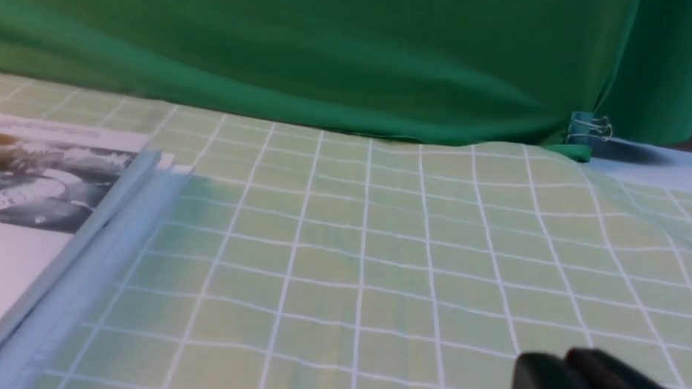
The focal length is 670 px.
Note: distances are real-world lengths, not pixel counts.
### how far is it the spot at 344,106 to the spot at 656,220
276 millimetres

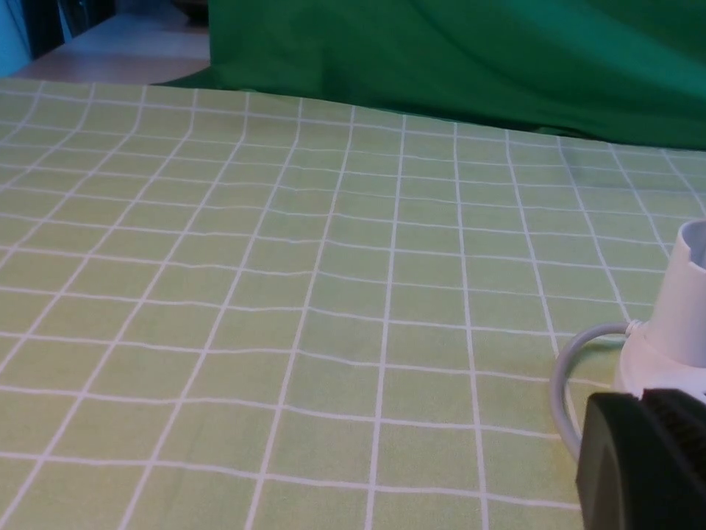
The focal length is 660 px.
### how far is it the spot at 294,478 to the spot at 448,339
124 millimetres

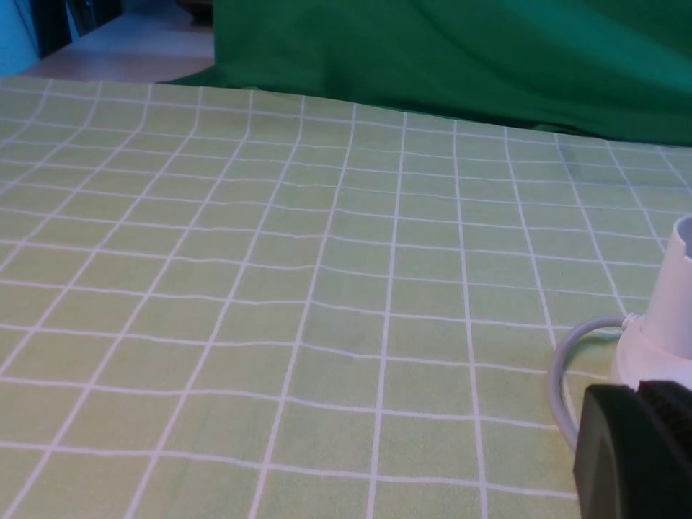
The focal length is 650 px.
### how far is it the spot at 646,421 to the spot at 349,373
257 millimetres

